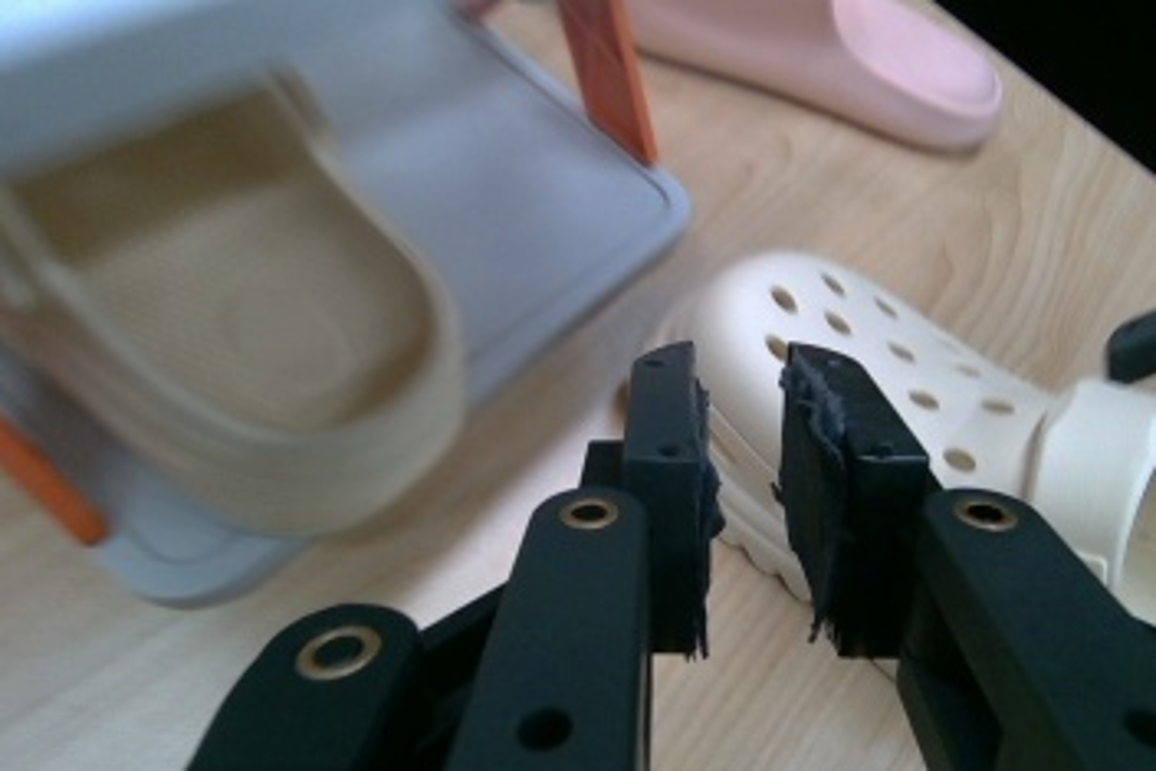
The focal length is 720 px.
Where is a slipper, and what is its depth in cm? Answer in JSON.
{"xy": [201, 287], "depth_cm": 19.9}
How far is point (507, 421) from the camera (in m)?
0.250
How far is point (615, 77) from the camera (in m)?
0.290
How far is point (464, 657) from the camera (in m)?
0.066
